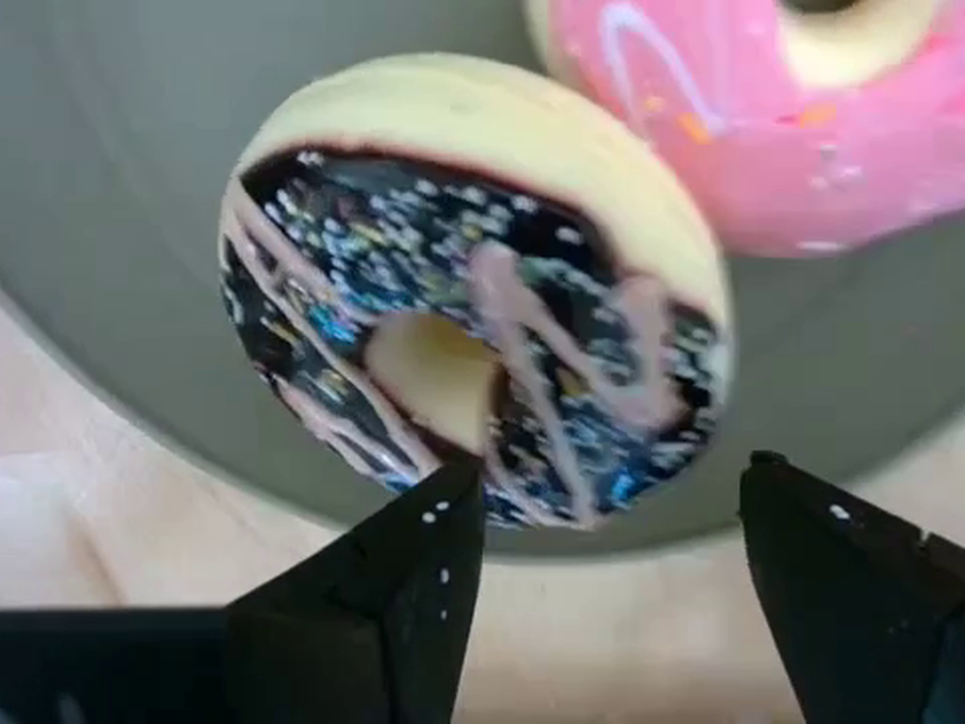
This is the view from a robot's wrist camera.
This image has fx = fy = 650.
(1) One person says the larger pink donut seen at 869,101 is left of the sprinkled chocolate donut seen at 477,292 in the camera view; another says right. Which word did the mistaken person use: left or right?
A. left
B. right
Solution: A
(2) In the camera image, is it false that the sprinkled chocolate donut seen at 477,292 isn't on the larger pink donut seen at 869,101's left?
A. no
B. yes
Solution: B
